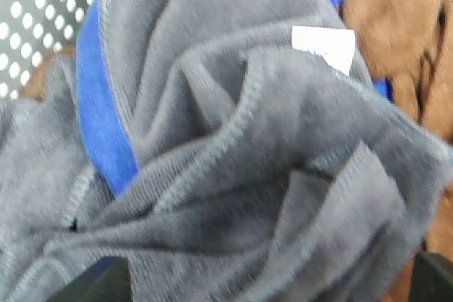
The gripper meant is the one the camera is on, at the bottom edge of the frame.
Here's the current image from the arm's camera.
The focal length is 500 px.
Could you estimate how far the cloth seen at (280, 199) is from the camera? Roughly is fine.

196 millimeters.

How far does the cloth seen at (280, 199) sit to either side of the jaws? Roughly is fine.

6 millimeters right.

